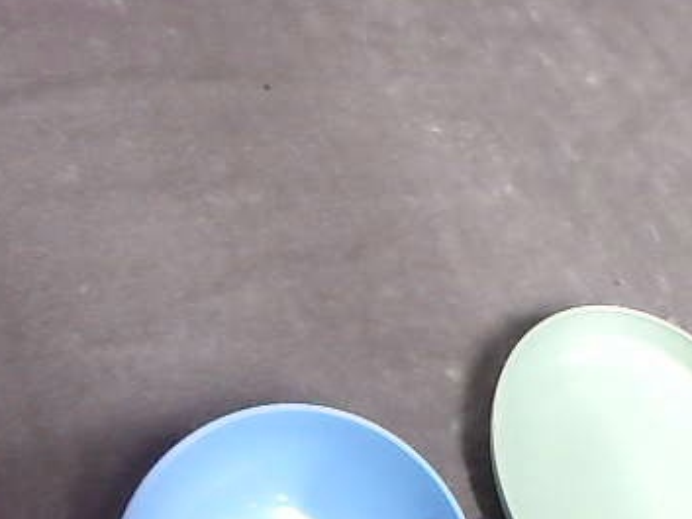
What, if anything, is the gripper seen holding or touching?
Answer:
Nothing; no gripper is visible
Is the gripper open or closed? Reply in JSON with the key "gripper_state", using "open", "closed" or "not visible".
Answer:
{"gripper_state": "not visible"}
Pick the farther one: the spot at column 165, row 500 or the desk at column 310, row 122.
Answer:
desk at column 310, row 122
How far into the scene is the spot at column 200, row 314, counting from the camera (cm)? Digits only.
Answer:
42.7
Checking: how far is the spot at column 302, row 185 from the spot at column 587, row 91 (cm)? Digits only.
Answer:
26.4
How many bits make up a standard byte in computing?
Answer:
Eight bits
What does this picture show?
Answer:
A blue bowl and a pale green dish, both partly cut off by the frame, sit on a plain grey-brown surface.
